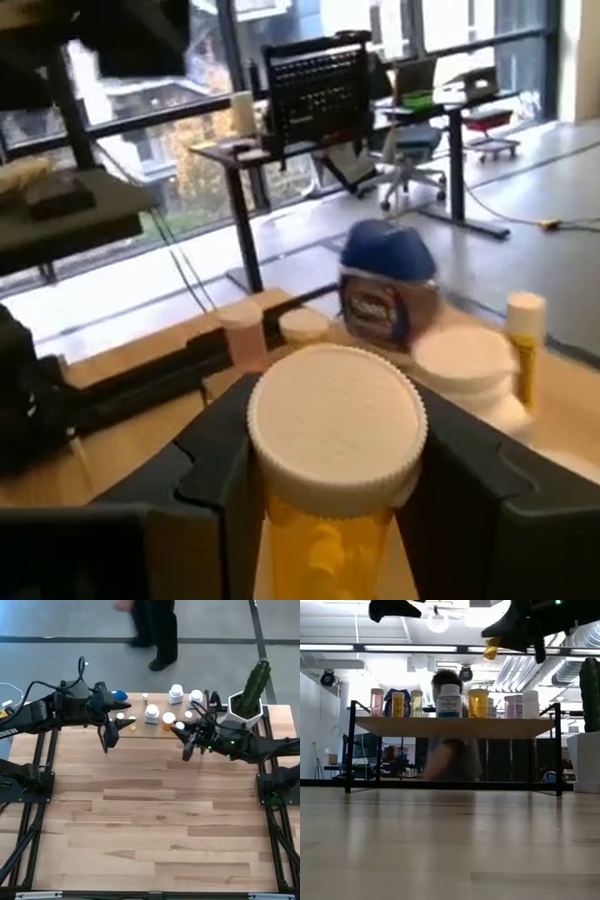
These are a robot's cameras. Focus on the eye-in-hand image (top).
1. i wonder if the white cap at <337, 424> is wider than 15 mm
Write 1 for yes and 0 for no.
1
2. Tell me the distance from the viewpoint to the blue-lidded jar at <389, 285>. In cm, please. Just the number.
32.8
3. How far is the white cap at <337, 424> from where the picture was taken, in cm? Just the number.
7.9
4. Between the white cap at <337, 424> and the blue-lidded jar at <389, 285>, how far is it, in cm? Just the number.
25.8
